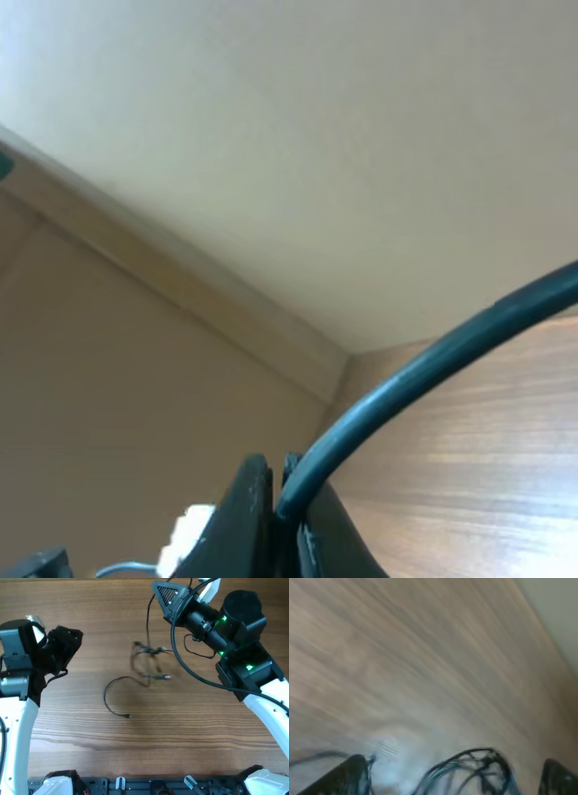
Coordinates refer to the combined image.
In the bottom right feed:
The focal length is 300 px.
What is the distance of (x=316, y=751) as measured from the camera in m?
0.32

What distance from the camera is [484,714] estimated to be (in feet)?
1.66

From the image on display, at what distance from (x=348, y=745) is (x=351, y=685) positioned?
65 millimetres

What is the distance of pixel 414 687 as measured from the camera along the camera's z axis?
401 mm

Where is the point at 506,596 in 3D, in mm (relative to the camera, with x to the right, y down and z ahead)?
(136, -165, 532)

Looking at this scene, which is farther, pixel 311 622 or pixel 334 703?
pixel 334 703

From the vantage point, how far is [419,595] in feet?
1.30

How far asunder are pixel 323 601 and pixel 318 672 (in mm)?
74

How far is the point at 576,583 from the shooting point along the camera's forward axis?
500 millimetres

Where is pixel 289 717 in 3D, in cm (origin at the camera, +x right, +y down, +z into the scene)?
(-13.8, 2.9, 30.1)

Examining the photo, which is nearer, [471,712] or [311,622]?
[311,622]

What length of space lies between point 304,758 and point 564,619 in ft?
1.76

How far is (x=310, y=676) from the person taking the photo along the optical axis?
12.26 inches

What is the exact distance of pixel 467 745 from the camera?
48.0cm

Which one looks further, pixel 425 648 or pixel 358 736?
pixel 425 648

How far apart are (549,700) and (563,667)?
0.354ft

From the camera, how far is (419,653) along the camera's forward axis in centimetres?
40.3
